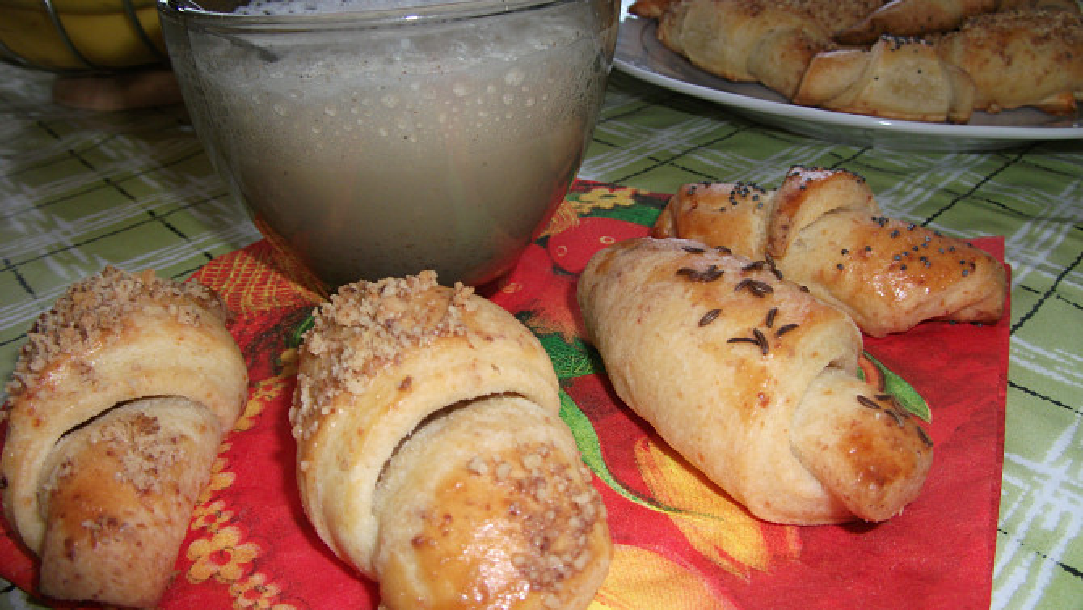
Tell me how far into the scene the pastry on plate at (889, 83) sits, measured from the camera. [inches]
17
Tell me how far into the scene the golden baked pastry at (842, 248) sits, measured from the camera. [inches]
12
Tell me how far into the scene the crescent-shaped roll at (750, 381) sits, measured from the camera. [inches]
10
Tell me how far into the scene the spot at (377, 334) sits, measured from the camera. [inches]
10
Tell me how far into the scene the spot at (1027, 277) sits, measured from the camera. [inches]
14
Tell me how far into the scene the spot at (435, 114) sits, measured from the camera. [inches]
10
